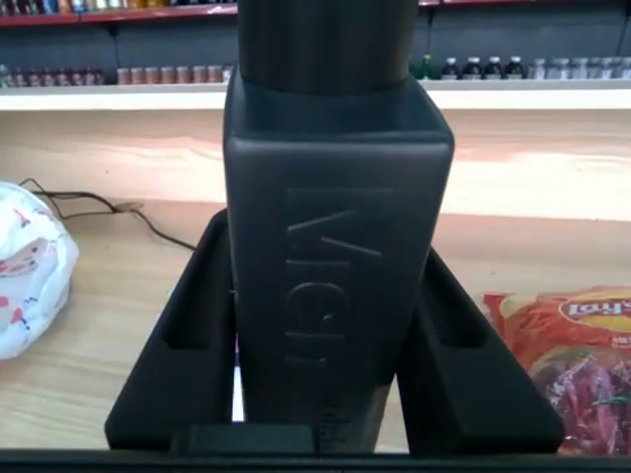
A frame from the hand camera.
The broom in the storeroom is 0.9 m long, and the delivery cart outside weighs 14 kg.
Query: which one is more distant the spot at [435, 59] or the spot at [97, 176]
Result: the spot at [435, 59]
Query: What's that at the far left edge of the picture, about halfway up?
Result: a white plastic bag with a printed pattern
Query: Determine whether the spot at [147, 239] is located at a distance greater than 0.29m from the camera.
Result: yes
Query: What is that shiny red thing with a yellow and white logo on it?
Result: a plastic package
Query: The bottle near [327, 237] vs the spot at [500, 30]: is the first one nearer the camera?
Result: yes
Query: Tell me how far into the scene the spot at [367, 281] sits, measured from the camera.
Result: approx. 0.079m
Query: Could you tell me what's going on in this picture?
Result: A gripper's dark jaws are around a black bottle-like container with raised lettering, above a light wooden surface with plastic packages on either side and shelves of bottles behind.
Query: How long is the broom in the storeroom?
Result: 0.9 m
